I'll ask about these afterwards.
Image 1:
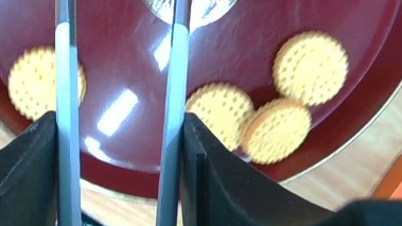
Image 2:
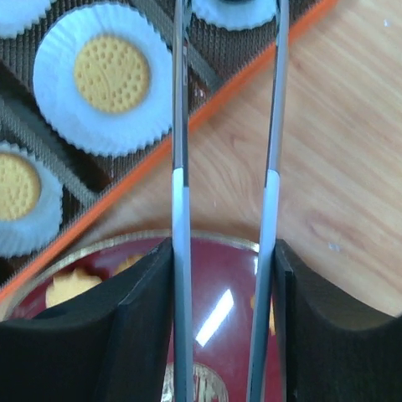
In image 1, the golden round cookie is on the right.
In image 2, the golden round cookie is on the left.
